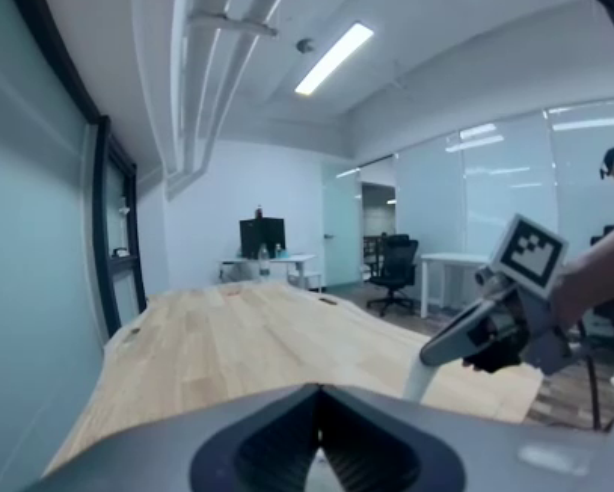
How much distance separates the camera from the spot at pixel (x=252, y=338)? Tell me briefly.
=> Somewhere near 0.55 m.
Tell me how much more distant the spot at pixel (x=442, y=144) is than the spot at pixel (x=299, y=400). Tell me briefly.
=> Around 2.91 m, I think.
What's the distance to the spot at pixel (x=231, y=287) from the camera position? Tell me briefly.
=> 1.29 m or so.
